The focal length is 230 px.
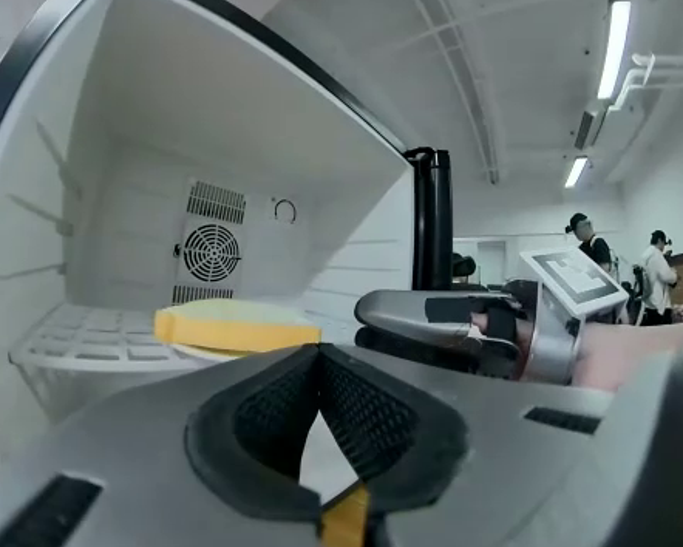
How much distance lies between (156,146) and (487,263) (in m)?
5.44

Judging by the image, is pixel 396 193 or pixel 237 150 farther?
pixel 396 193

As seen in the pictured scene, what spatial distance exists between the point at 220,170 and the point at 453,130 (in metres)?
3.76

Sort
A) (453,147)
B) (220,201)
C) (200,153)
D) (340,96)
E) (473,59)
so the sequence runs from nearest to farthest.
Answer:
(340,96) → (200,153) → (220,201) → (473,59) → (453,147)

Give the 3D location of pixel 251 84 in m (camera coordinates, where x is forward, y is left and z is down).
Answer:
(0.145, 0.073, -0.157)

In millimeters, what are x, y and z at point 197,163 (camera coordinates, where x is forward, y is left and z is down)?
(257, 196, -147)

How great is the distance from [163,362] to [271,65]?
0.753ft

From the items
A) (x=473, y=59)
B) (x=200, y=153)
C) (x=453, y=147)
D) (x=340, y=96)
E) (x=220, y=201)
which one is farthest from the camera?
(x=453, y=147)

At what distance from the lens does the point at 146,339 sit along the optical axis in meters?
0.15

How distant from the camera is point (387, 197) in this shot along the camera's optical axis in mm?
322

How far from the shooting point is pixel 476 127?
8.952 ft

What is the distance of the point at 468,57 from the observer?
1.65 m

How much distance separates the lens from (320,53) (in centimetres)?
178.7

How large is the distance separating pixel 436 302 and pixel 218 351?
0.14 m

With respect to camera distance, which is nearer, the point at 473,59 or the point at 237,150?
the point at 237,150

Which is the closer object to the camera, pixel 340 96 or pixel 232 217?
pixel 340 96

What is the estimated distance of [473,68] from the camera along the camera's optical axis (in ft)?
5.82

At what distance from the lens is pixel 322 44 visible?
5.483ft

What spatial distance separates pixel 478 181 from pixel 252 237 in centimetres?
518.6

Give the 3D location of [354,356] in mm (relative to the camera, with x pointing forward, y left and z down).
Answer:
(104, -6, 37)

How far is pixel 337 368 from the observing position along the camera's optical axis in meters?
0.10

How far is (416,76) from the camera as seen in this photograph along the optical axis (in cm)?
203.9

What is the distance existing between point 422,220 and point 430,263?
0.06m
